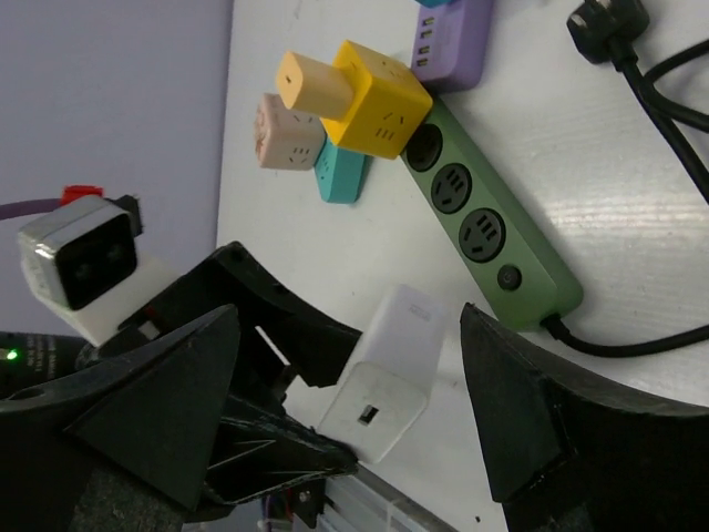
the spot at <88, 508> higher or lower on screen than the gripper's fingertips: lower
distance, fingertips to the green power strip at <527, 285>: 6.0 inches
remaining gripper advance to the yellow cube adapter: 7.8 inches
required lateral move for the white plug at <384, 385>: right
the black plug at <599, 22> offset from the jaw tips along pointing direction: 6.9 inches
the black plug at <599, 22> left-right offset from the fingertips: 5.3 inches right
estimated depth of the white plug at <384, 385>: 6.4 inches
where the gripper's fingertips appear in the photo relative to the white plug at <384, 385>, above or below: above
